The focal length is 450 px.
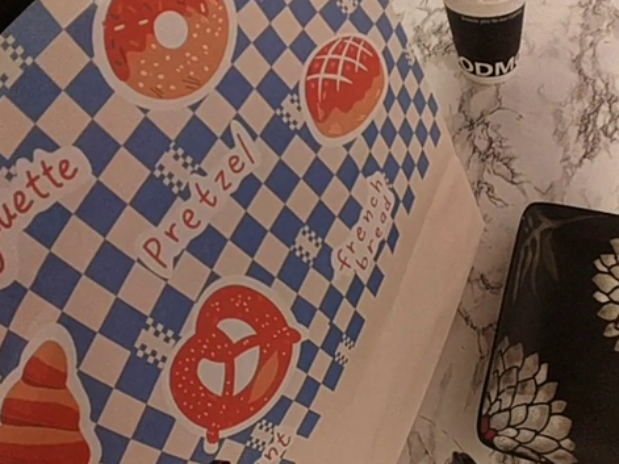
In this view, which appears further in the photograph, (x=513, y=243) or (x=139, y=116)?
(x=513, y=243)

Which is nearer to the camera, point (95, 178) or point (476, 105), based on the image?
point (95, 178)

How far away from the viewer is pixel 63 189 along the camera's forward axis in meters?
0.11

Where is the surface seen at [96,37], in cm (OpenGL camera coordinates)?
(-5.9, 5.4, -10.9)

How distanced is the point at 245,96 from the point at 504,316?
232 mm

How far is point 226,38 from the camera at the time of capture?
0.14 meters

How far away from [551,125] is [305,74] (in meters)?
0.32

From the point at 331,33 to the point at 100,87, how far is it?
0.10m

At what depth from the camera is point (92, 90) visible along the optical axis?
11.1 cm

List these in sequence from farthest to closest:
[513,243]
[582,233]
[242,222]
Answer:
[513,243], [582,233], [242,222]

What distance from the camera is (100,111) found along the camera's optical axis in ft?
0.37

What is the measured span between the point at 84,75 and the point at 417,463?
295 millimetres

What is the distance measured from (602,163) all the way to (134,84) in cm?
38.6

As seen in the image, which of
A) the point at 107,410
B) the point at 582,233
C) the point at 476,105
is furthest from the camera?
the point at 476,105

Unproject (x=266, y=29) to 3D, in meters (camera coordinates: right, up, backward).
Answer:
(-0.016, 0.071, -0.148)

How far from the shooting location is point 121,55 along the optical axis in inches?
4.54

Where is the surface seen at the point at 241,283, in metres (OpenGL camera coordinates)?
(-0.024, -0.018, -0.155)

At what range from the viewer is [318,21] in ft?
0.54

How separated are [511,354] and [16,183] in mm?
293

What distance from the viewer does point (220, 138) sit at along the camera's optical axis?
0.468 ft

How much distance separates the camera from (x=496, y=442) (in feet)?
0.80

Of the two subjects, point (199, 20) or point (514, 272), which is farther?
point (514, 272)

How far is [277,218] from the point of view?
0.17m
